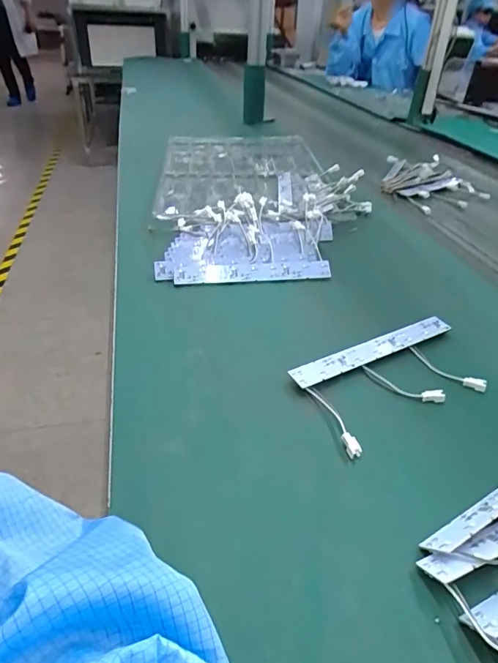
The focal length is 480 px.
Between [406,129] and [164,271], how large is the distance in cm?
111.7

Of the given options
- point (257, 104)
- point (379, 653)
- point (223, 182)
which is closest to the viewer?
point (379, 653)

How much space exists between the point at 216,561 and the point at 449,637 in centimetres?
13.8

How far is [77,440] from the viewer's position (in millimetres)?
1325

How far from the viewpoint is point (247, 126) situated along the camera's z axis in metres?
1.325

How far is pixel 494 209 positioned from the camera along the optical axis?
87.3 cm

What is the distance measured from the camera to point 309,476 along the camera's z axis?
352 mm

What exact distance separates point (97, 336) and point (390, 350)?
1357 mm

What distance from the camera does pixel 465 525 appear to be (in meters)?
0.309

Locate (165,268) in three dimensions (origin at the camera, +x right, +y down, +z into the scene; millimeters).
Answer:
(-104, -77, 589)

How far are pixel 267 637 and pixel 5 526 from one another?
0.162m

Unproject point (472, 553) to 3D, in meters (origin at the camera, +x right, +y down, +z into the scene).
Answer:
(0.136, 0.135, 0.290)

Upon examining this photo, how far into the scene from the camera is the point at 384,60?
6.822 feet

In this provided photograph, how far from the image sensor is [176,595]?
0.765ft

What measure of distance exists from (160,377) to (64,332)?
136.0 cm

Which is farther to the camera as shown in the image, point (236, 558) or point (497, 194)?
point (497, 194)

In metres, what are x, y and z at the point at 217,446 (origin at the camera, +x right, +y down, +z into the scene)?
(-0.024, 0.089, 0.369)

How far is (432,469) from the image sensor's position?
36.2cm

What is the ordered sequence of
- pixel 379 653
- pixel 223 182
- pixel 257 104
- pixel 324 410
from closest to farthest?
pixel 379 653 < pixel 324 410 < pixel 223 182 < pixel 257 104

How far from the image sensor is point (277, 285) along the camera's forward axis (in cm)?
58.7

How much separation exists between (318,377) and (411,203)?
1.812 ft

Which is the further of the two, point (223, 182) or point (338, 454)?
point (223, 182)

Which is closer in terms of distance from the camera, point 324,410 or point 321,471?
point 321,471
